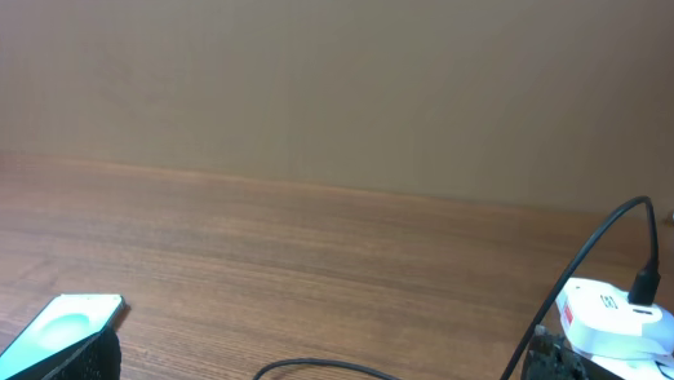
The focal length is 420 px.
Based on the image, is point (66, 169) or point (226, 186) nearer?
point (226, 186)

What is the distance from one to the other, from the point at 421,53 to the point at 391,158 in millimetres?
148

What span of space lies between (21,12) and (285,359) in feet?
2.27

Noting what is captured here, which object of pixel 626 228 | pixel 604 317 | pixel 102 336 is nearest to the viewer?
pixel 102 336

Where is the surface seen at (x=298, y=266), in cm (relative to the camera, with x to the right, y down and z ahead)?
(-4.1, 8.3, 44.8)

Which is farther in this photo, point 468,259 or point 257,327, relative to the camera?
point 468,259

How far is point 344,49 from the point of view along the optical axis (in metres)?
0.57

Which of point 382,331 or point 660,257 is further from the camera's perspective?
point 660,257

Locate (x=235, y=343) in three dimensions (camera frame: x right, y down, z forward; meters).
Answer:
(-0.085, 0.128, 0.343)

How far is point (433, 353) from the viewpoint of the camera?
0.34 m

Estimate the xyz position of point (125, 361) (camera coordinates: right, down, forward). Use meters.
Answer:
(-0.168, 0.136, 0.321)

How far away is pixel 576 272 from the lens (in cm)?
45.7

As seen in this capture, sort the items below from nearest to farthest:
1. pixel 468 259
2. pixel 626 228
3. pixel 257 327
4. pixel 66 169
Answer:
pixel 257 327 < pixel 468 259 < pixel 626 228 < pixel 66 169

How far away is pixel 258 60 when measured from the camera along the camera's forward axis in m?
0.59

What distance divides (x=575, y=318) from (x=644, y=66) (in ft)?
1.17

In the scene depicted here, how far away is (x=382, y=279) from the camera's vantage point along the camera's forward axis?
17.05 inches

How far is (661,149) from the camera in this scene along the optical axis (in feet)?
1.77

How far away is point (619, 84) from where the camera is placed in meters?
0.52

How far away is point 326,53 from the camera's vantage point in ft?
1.88

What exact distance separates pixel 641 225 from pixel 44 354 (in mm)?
679

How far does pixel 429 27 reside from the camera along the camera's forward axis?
0.54 meters

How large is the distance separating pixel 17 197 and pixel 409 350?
594mm

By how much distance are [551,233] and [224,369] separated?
0.43 m
